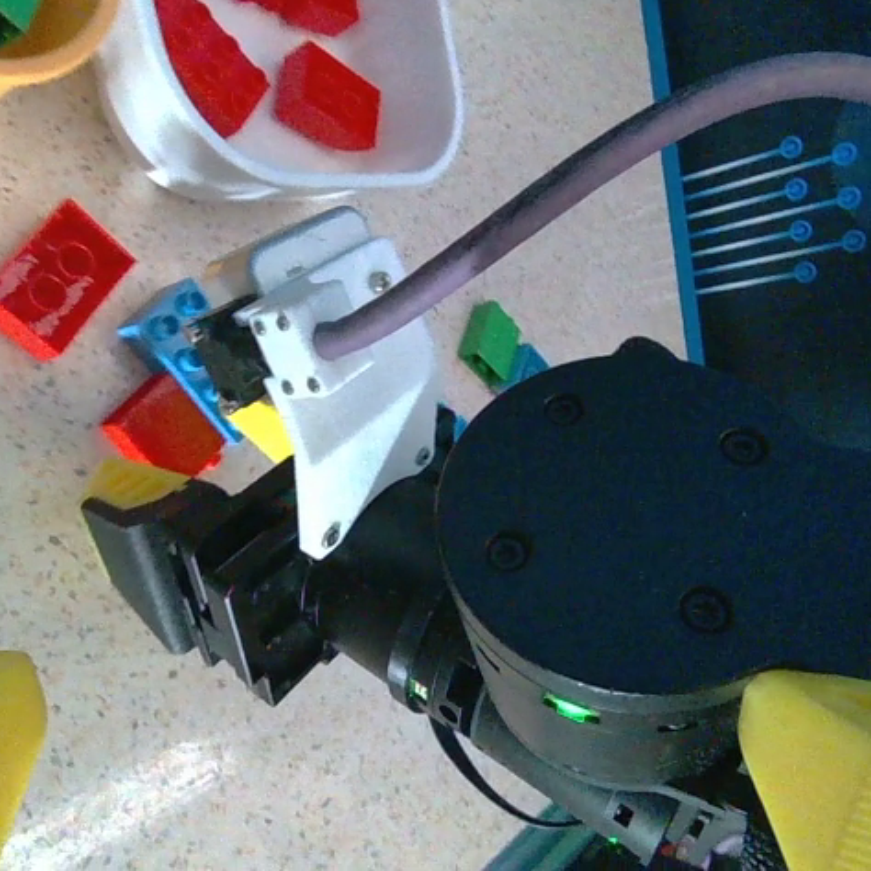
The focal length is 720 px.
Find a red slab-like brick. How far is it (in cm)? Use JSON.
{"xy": [45, 293], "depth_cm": 24.3}
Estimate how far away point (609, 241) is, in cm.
57.0
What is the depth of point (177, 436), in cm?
28.2
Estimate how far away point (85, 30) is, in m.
0.211
